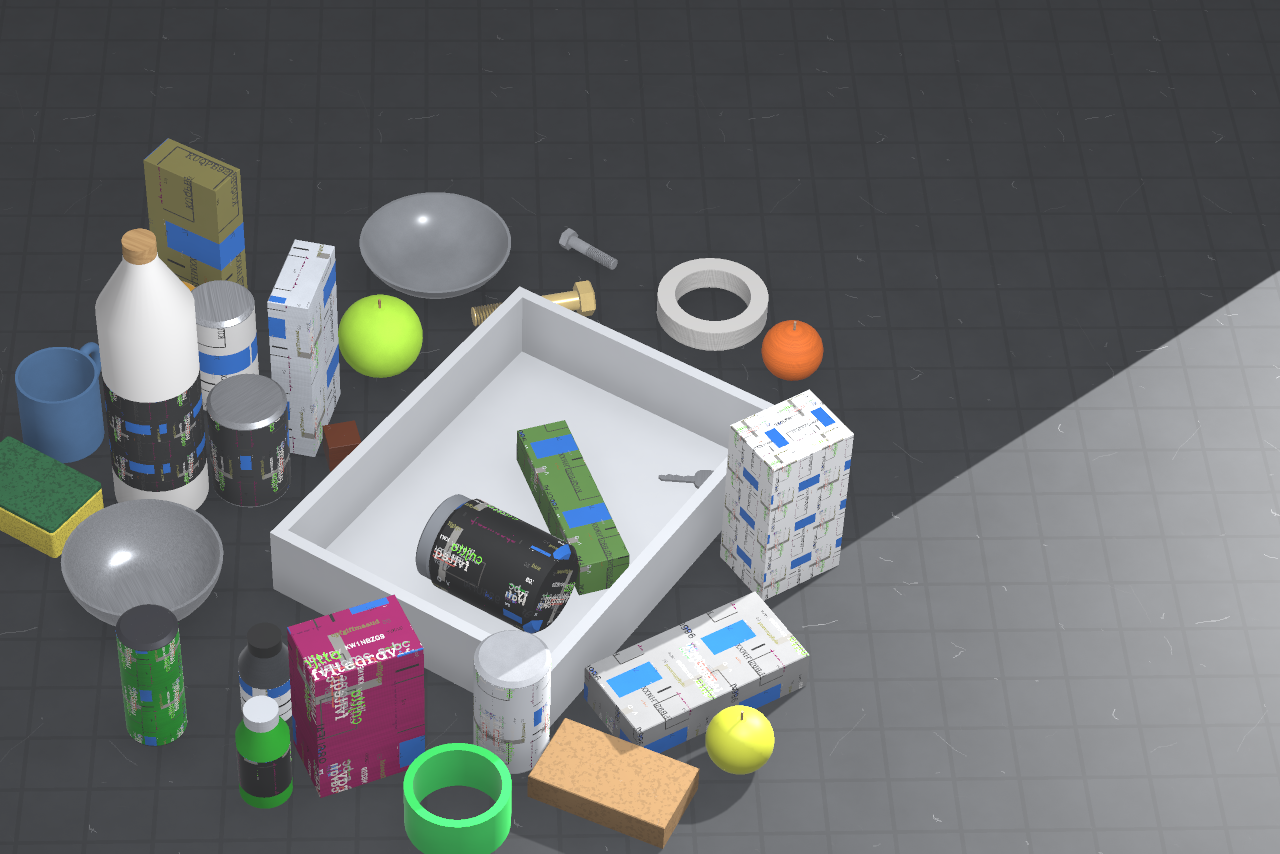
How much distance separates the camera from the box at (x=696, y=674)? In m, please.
about 2.91 m
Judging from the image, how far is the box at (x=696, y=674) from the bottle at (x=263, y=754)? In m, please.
about 0.39 m
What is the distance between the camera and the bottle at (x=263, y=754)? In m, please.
about 2.79 m
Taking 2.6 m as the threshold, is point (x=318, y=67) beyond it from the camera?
yes
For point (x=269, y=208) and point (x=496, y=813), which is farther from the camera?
point (x=269, y=208)
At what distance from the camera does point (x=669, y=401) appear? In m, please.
about 3.17 m
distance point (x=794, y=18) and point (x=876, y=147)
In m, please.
about 0.23 m
